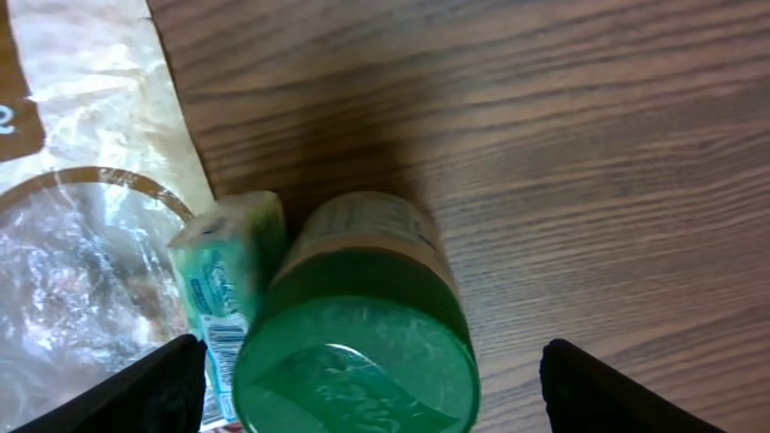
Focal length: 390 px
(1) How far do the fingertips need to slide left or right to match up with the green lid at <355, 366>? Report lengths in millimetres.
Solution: Should be 6 millimetres to the left.
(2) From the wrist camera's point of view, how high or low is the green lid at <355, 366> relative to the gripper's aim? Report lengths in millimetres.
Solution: Looks like 1 millimetre down.
